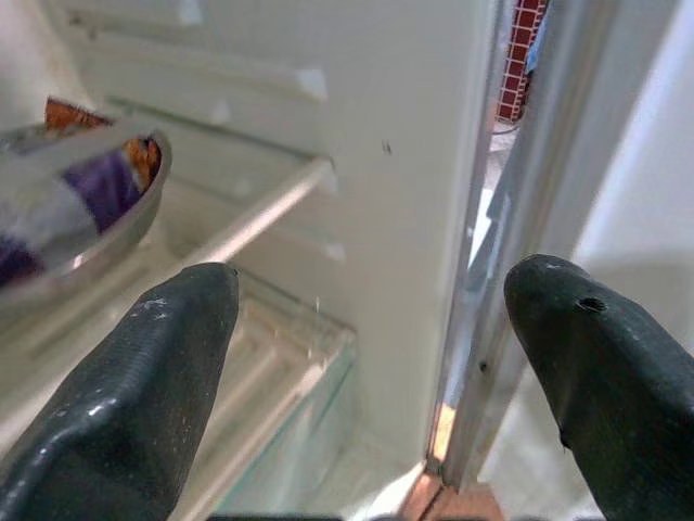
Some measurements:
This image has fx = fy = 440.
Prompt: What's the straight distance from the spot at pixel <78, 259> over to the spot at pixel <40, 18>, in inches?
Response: about 10.0 inches

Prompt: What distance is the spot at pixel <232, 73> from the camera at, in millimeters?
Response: about 265 millimeters

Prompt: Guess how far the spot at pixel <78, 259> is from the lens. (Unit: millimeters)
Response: about 206 millimeters

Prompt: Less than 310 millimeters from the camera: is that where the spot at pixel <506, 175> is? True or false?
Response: true

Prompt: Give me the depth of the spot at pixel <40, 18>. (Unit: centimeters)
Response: about 34.1 centimeters

